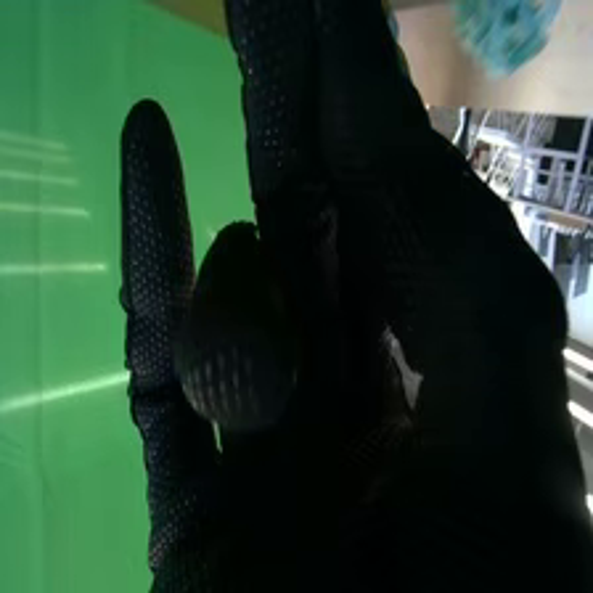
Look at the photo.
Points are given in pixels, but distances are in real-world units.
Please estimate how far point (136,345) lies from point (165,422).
1.8 centimeters

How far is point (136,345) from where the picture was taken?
10.4 centimeters

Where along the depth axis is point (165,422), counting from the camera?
10.5 centimeters

